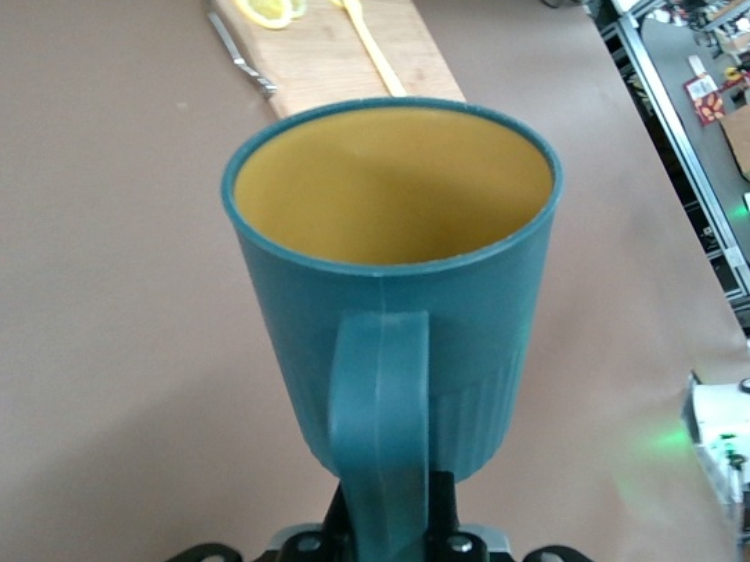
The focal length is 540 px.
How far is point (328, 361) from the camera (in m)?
0.12
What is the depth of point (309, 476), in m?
0.39
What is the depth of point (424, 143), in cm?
15.7
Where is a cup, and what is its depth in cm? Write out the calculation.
Position in the image: (390, 218)
Opposite edges: (363, 100), (485, 461)
Apparent size = √((485 - 363)² + (461 - 100)²) = 381 px
Actual size ≈ 11.0 cm
Depth = focal length × actual size / apparent size = 540 × 11.0 / 381 = 15.6 cm
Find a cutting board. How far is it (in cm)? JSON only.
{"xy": [317, 58], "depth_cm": 53.7}
